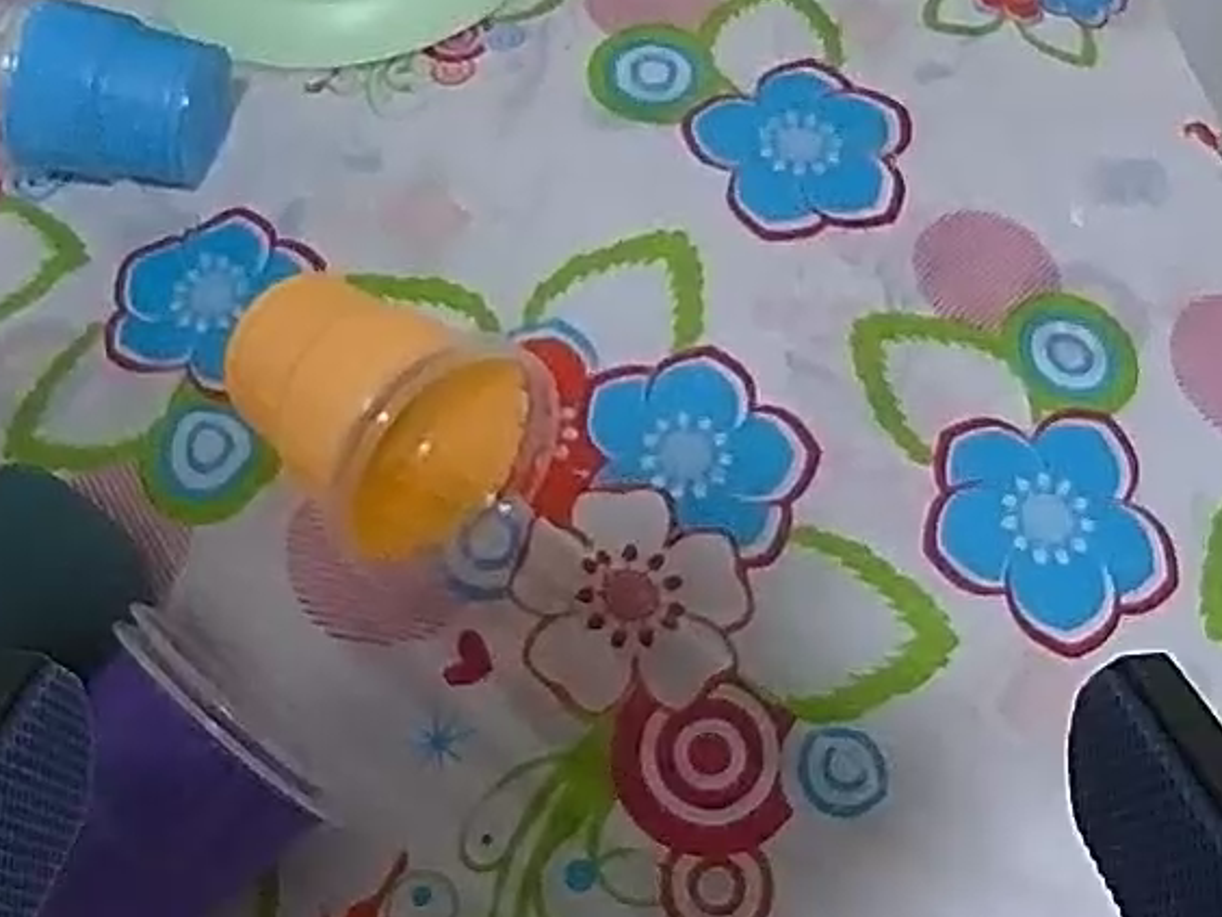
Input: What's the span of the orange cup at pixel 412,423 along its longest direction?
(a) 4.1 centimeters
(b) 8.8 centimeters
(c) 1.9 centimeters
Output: b
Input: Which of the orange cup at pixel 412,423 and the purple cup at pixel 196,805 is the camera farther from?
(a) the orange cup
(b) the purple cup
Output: a
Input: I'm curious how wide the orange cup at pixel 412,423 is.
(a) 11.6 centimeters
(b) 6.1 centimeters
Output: b
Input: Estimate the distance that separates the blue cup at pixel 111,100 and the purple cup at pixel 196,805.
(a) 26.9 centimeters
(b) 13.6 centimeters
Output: a
